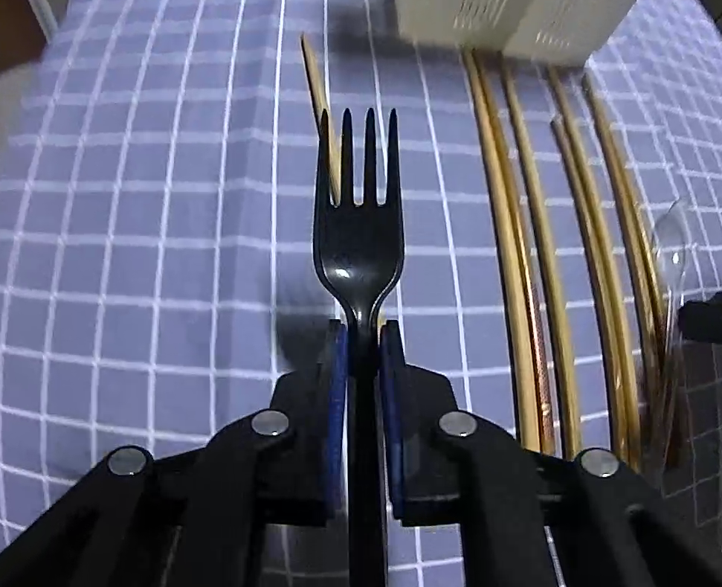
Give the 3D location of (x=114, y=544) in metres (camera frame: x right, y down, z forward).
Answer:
(-0.033, 0.036, 0.049)

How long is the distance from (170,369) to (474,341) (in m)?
0.131

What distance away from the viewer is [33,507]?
149mm

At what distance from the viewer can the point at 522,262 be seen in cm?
20.9

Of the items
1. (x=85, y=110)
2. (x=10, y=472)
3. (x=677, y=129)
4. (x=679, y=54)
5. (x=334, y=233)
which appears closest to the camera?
(x=334, y=233)

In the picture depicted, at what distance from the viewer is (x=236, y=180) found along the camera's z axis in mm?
203

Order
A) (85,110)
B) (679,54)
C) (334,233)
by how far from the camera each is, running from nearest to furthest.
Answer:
1. (334,233)
2. (85,110)
3. (679,54)

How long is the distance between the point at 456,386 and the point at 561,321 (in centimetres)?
6.0

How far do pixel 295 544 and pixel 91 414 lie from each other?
99 millimetres

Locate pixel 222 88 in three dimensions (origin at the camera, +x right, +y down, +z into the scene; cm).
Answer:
(-7.4, -10.6, 21.6)

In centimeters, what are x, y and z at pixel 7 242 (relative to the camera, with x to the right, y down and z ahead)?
(-17.6, -1.8, 17.7)

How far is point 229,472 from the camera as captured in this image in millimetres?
66

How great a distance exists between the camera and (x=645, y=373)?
206 mm

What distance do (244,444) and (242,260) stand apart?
13.2cm

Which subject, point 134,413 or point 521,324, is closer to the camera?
point 134,413

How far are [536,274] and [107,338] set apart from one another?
200 mm

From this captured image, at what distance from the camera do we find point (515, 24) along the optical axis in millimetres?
218

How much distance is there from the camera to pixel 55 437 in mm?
161

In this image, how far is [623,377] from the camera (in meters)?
0.201

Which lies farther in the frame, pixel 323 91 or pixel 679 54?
pixel 679 54

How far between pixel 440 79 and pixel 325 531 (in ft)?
0.772

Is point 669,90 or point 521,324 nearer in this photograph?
point 521,324

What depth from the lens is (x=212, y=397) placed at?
0.582ft
